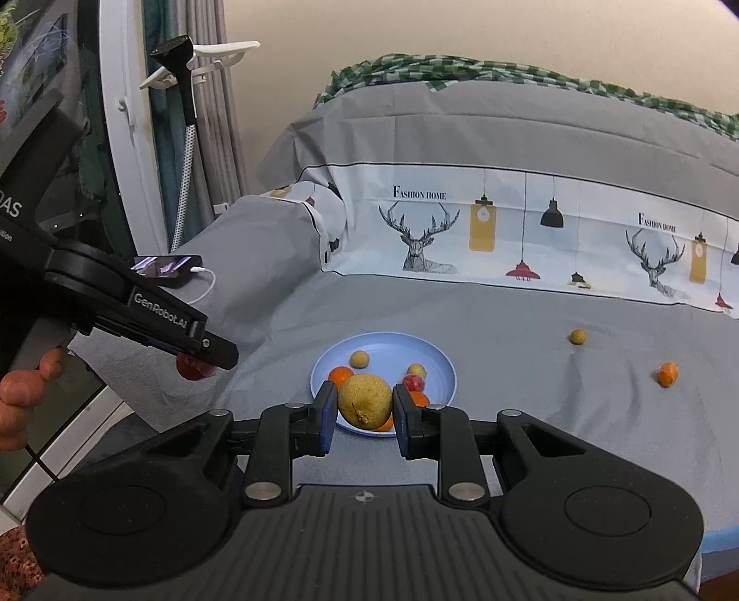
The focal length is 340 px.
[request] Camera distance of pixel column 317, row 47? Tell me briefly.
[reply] Looking through the camera, pixel column 317, row 47 is about 82.9 cm away.
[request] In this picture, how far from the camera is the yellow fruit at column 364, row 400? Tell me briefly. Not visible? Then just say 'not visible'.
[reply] The camera is separated from the yellow fruit at column 364, row 400 by 12.3 cm.
